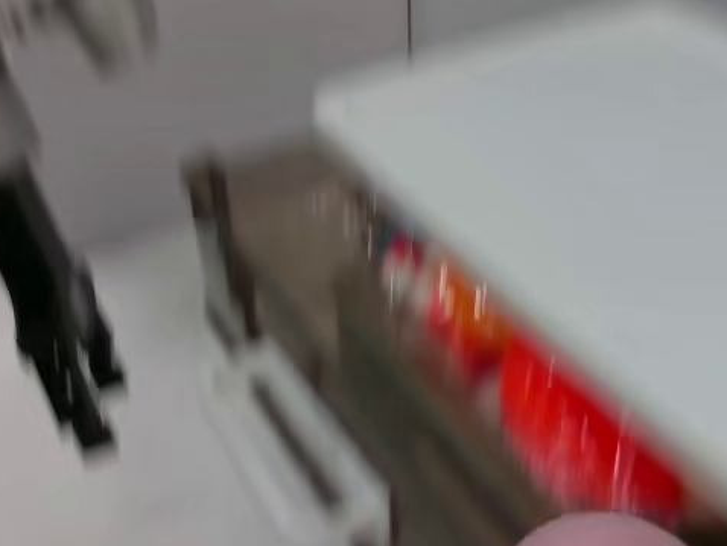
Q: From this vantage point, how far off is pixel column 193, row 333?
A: About 734 millimetres.
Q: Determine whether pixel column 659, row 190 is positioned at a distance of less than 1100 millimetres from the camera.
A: Yes.
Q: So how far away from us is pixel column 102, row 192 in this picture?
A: About 900 millimetres.
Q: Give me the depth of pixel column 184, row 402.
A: About 688 millimetres.
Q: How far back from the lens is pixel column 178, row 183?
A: About 932 millimetres.
